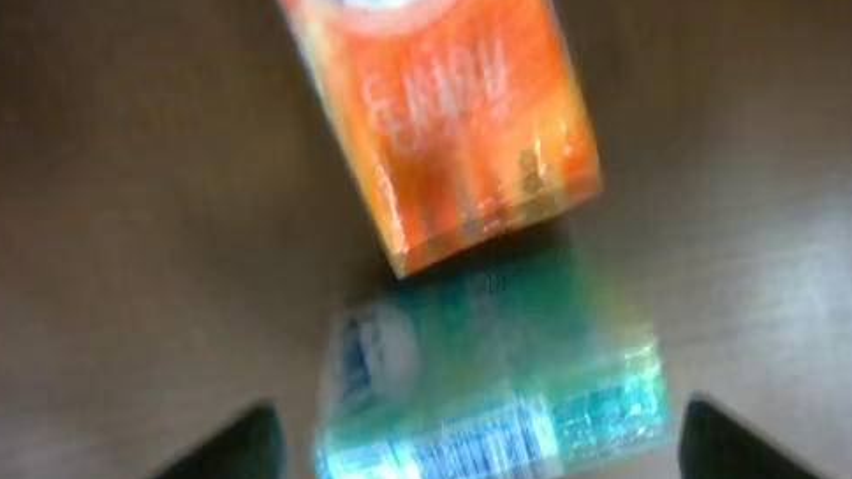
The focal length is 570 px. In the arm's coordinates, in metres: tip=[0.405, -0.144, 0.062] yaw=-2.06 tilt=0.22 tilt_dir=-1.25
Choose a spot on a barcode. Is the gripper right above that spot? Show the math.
Barcode: at (481, 458)
Going straight down, the gripper lands at: (460, 343)
Error right in the image ≈ 0.003 m
Error up in the image ≈ -0.019 m
Image right, in the arm's axes = (cos(yaw), sin(yaw)) = (cos(-2.06), sin(-2.06)) = (-0.470, -0.883)
Image up, in the arm's axes = (-sin(yaw), cos(yaw)) = (0.883, -0.470)
Move = error right × image right + error up × image up = 0.003 × (-0.470, -0.883) + (-0.019) × (0.883, -0.470) = (-0.018, 0.006) m
New position = tip + move = (0.405, -0.144) + (-0.018, 0.006) = (0.387, -0.138) m
Length of the move = √((-0.018)² + 0.006²) = 0.019 m
Lined up (within 0.02 m)? 0.019 < 0.02, so yes
